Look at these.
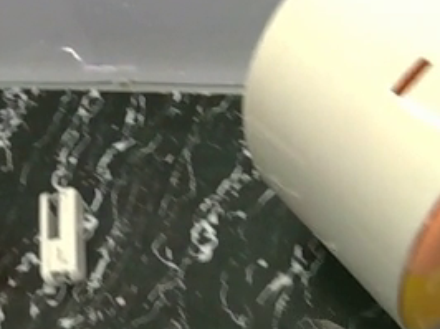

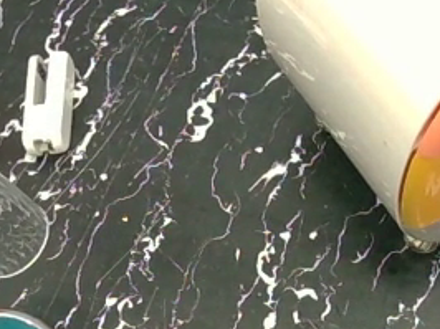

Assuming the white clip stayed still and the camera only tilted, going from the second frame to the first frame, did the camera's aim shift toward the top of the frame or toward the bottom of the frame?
toward the top of the frame
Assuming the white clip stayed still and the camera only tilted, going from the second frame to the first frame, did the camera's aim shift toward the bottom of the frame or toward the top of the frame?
toward the top of the frame
